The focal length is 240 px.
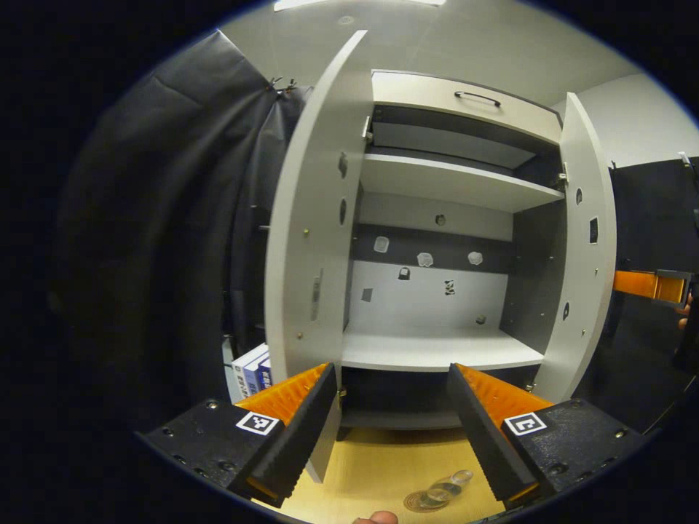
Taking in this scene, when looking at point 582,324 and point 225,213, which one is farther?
point 225,213

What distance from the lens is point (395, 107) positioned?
1.305 feet

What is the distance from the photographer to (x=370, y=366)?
15.59 inches

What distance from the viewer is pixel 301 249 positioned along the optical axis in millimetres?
169

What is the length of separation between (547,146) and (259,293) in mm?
995

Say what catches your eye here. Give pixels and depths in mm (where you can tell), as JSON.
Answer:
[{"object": "clear bottle", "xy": [447, 487]}, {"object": "open cabinet", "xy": [438, 219], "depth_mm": 634}, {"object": "wooden table", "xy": [380, 466]}, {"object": "round coaster", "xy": [414, 501]}]

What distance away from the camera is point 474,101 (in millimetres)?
353

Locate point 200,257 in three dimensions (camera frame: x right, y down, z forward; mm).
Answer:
(-423, -17, 558)

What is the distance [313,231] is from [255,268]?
2.045ft

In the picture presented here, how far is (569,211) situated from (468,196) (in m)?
0.274

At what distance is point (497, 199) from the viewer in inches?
19.89

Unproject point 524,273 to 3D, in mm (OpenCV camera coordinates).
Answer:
(478, 34, 509)

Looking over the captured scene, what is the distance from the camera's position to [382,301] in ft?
2.181

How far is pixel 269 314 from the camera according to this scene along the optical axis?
0.469ft

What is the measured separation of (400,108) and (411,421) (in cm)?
81.4

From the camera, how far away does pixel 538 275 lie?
0.443 metres

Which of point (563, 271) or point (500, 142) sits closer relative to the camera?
point (563, 271)

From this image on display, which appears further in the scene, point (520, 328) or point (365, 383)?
point (365, 383)
